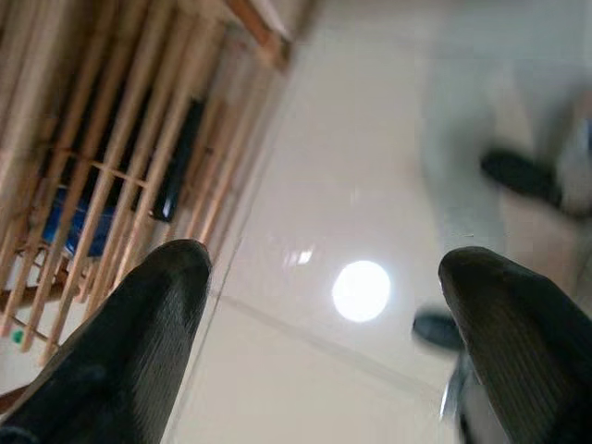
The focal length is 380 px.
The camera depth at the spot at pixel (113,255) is 0.586 m.
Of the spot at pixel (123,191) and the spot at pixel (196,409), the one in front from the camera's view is the spot at pixel (123,191).
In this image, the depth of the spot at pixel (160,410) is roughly 0.071 m.
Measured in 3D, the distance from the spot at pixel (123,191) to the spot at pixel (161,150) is 0.088 m.
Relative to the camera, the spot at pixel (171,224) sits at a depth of 0.698 m.
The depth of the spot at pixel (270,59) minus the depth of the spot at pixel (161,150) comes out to 0.091 m.
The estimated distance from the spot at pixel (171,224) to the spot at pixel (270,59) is 0.348 m.
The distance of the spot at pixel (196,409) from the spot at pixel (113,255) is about 0.361 m.
